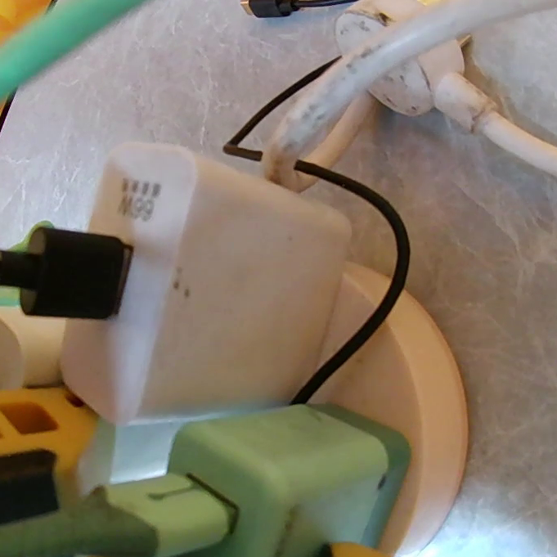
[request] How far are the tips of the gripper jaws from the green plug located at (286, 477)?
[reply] Roughly 2.4 cm.
